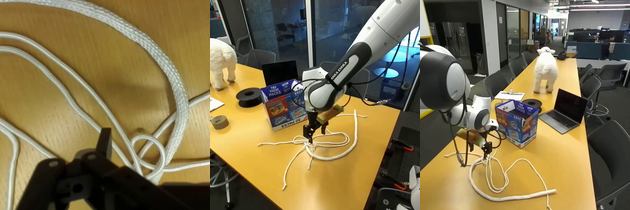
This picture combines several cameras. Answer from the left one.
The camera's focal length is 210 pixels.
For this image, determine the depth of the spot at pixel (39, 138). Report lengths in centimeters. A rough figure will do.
26
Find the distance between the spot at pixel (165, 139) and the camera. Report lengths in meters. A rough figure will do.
0.26
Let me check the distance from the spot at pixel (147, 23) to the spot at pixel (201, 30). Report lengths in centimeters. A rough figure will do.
6
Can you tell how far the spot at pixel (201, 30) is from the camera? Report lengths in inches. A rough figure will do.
9
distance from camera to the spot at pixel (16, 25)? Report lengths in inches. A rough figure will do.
9
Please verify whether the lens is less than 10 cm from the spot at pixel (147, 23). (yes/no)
no
